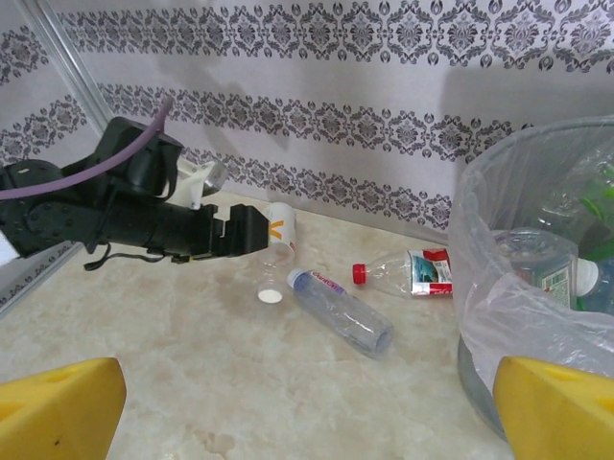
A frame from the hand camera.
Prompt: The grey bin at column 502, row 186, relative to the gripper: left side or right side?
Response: right

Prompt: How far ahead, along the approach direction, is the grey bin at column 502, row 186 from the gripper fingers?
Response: 28.7 centimeters

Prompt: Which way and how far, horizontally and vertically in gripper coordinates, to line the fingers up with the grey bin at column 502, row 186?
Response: 19.5 centimeters right / 4.7 centimeters down

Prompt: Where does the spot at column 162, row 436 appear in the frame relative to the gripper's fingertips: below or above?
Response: below

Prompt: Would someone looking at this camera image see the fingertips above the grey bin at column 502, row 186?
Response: no

